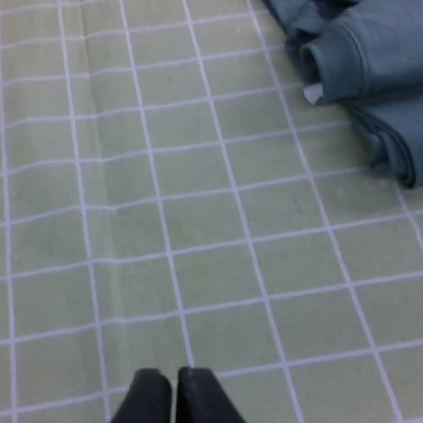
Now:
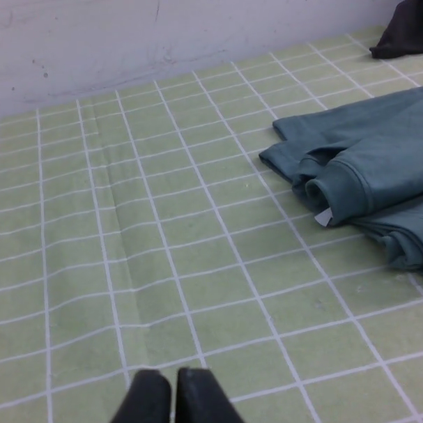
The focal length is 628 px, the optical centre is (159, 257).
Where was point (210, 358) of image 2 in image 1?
[178, 258]
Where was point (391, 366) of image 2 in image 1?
[358, 289]
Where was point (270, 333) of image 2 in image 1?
[243, 235]
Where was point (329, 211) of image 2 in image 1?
[321, 88]
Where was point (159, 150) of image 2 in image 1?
out of view
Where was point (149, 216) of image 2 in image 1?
[124, 58]
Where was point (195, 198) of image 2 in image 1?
[178, 38]
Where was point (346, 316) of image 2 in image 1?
[322, 224]
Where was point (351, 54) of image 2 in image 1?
out of view
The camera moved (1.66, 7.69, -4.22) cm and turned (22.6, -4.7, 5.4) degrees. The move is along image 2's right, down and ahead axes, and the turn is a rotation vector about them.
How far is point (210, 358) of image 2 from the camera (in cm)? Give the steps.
Match in image 1: (178, 258)
Lens distortion: small
Without the rotation = (178, 258) rotated by (-22.6, 4.7, -5.4) degrees = (247, 516)
Disparity in y = 516 - 358 = 158 px
Pixels from centre = 516 - 257 = 259 px
Depth = (focal length * move down - pixels from centre * move ahead) / disparity = (628 * 7.69 - 259 * (-4.22)) / 158 = (4829.32 - (-1092.98)) / 158 = 5922.3 / 158 = 37.5 cm
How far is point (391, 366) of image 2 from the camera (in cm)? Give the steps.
Match in image 1: (358, 289)
Lens distortion: small
Without the rotation = (358, 289) rotated by (-22.6, 4.7, -5.4) degrees = (456, 537)
Disparity in y = 537 - 366 = 171 px
Pixels from centre = 537 - 257 = 280 px
Depth = (focal length * move down - pixels from centre * move ahead) / disparity = (628 * 7.69 - 280 * (-4.22)) / 171 = (4829.32 - (-1181.6)) / 171 = 6010.92 / 171 = 35.2 cm
